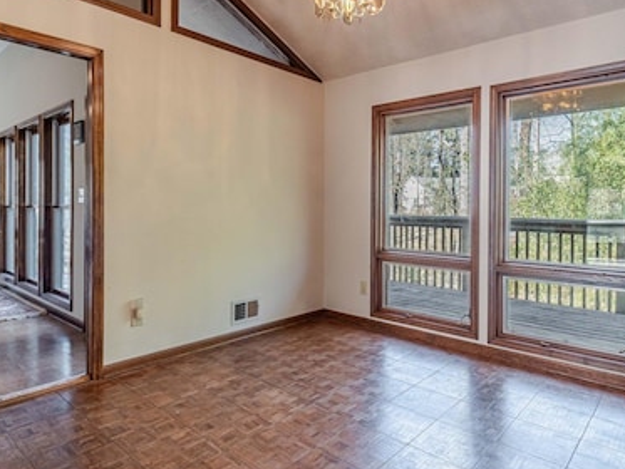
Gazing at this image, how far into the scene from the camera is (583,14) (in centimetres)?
285

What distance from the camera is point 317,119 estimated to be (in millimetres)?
4561

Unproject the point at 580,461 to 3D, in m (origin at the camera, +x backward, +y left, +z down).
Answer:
(-2.10, -1.25, 1.05)

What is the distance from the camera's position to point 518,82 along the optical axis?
10.6ft

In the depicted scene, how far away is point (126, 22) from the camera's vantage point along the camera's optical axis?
9.98 feet

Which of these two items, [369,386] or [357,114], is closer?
[369,386]

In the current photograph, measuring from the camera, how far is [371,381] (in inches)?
121

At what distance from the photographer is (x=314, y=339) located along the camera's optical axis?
3.99 metres

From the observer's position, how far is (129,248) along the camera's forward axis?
3.19m

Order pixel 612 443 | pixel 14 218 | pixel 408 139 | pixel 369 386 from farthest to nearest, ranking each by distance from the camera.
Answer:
pixel 14 218
pixel 408 139
pixel 369 386
pixel 612 443

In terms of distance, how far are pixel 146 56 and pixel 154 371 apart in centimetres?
225

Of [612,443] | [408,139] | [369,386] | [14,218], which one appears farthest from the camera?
[14,218]

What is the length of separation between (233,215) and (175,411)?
67.0 inches

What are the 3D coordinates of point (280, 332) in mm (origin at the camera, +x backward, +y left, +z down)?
(-4177, 284, 886)

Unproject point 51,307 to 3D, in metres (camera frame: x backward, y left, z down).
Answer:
(-4.78, 2.71, 0.73)

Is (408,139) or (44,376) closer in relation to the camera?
(44,376)

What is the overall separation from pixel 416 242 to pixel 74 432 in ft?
9.60

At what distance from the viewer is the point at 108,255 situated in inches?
121

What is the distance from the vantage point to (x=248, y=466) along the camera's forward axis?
210 cm

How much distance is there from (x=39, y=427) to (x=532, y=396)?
2.83 meters

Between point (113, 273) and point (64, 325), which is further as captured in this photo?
point (64, 325)

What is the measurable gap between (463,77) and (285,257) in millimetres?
2281

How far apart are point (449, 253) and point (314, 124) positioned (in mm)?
1894
